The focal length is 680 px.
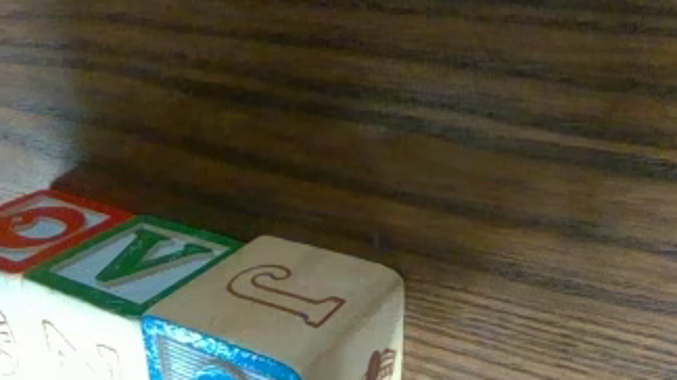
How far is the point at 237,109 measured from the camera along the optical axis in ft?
0.389

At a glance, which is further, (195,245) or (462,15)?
(195,245)

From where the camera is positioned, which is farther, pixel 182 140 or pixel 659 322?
pixel 182 140

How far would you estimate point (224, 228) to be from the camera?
13.1 cm

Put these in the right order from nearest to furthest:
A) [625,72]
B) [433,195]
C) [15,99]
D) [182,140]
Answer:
[625,72]
[433,195]
[182,140]
[15,99]

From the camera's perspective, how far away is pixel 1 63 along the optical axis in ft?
0.488

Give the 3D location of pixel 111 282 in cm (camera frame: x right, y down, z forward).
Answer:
(-3.8, 1.6, 11.3)

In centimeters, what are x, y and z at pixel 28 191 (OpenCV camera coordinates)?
(-7.3, 0.0, 16.0)

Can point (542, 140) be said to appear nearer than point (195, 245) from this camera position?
Yes

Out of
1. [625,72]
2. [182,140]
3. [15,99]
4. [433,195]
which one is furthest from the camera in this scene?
[15,99]

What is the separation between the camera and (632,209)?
0.089 metres

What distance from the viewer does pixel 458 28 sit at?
0.306 feet

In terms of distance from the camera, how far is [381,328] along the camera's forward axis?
105mm

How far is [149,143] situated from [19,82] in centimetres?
3.8

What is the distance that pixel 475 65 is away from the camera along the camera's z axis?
94 mm

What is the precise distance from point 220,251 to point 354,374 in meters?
0.035

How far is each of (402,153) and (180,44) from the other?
45 millimetres

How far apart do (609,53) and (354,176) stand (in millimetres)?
43

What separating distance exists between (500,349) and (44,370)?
3.18 inches

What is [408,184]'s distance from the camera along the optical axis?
0.106 meters

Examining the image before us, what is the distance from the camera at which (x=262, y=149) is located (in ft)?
0.390

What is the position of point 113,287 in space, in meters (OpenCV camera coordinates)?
(-0.037, 0.016, 0.111)
